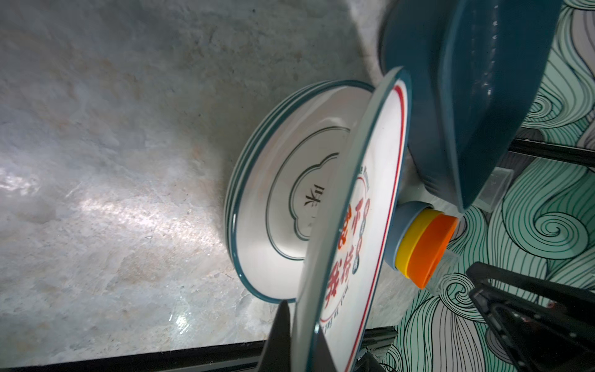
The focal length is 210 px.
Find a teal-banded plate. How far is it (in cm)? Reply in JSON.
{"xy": [277, 190], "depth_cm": 17.1}
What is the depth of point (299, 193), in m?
0.186
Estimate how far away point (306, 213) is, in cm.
20.2
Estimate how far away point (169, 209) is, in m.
0.146
